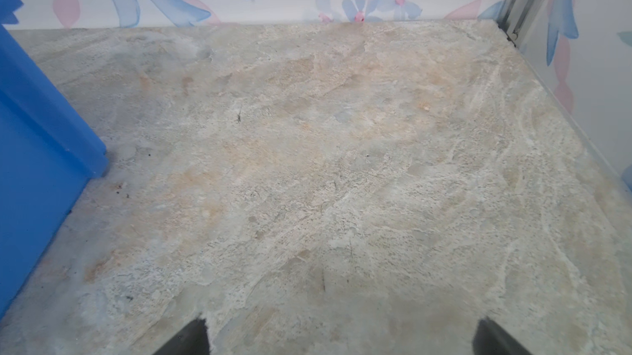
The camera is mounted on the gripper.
**which direction should the robot hand go, and how much, to face the blue bin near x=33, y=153 straight on**
left by 20.0 cm, up by 2.1 cm

**What's the remaining forward stroke to the blue bin?**
9.9 cm

